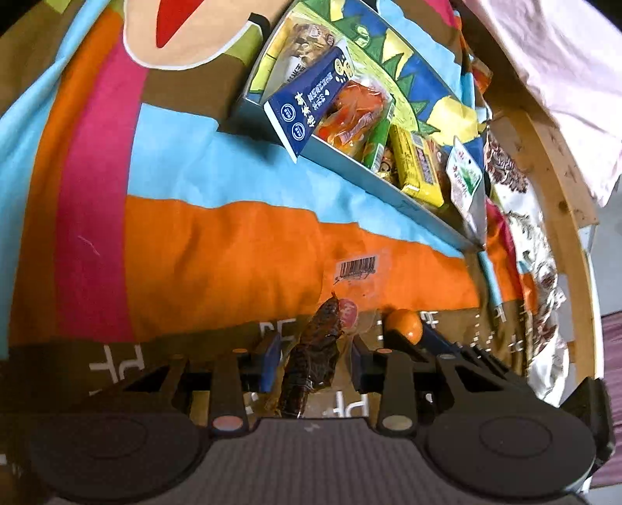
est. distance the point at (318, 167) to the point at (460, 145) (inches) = 9
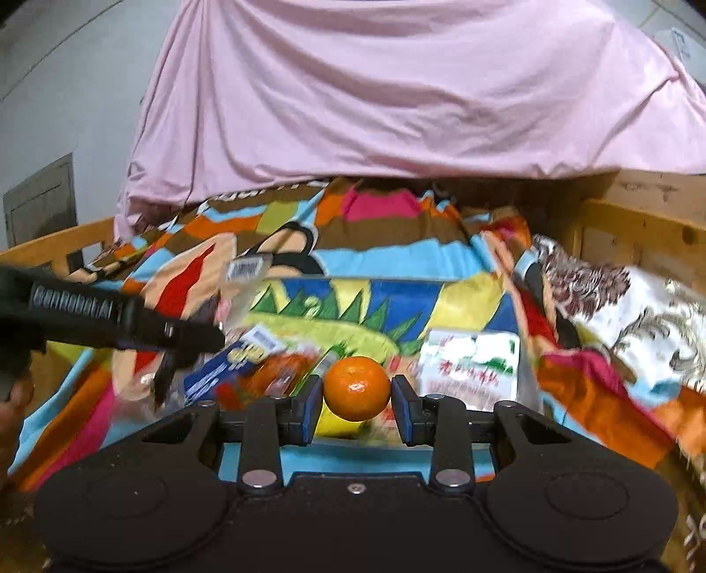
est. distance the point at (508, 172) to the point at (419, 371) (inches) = 17
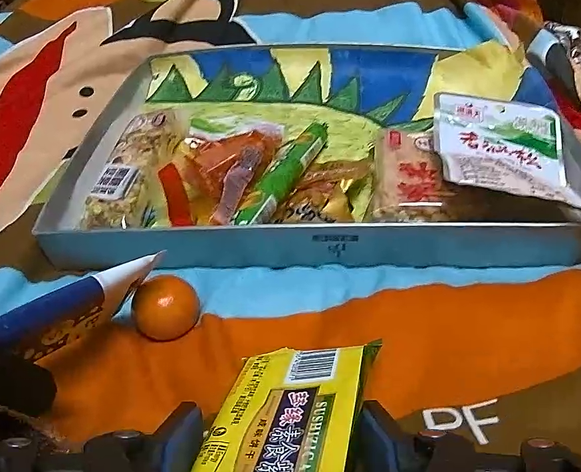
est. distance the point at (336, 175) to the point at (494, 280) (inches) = 5
